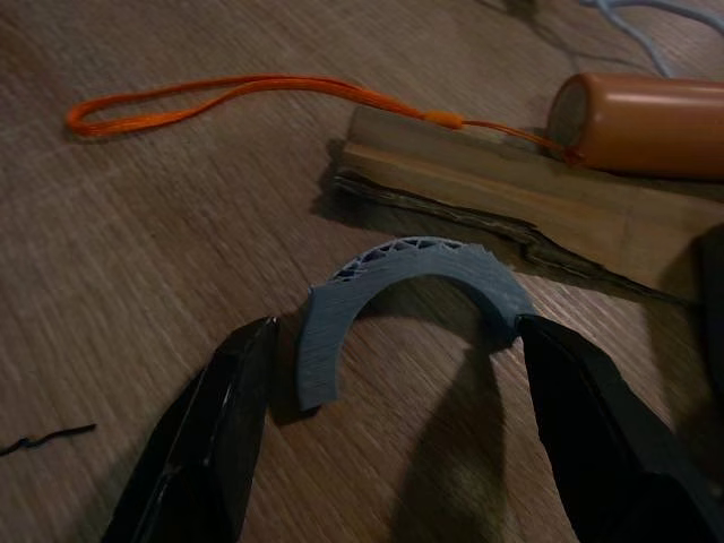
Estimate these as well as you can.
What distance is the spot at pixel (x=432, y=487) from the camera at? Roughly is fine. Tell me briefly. 10 centimetres.
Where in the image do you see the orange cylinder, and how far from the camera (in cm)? (x=639, y=126), 13 centimetres
